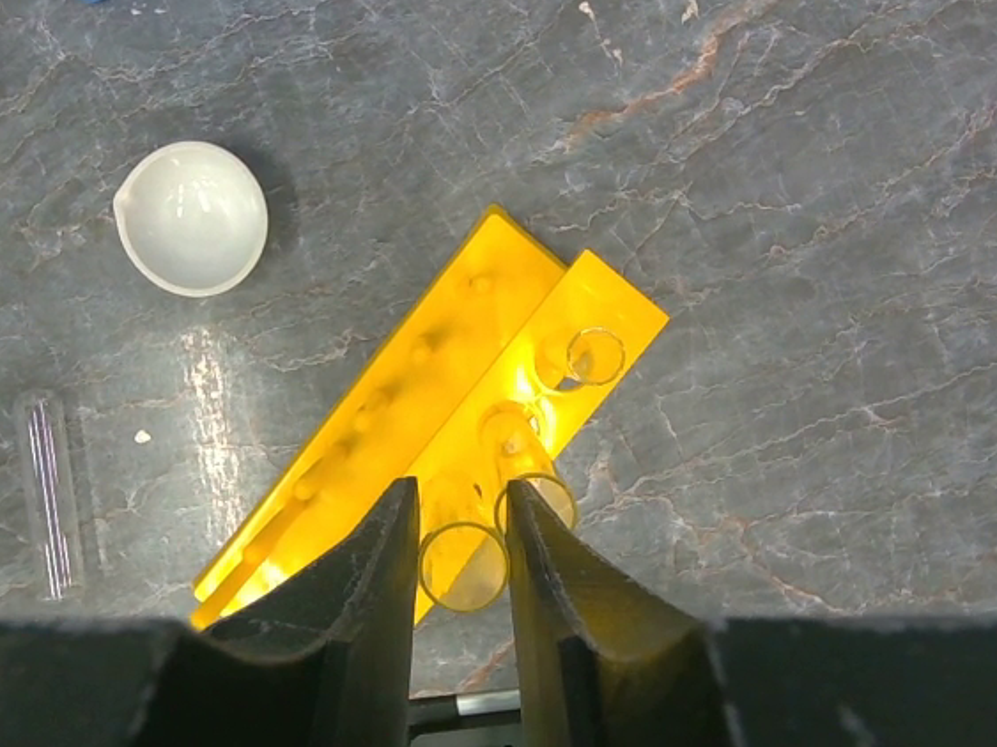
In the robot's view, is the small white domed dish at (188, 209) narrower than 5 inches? Yes
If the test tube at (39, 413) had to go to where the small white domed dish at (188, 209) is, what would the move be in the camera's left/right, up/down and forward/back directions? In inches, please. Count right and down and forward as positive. 3.2, -3.6, -0.9
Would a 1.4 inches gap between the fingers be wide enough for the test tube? Yes
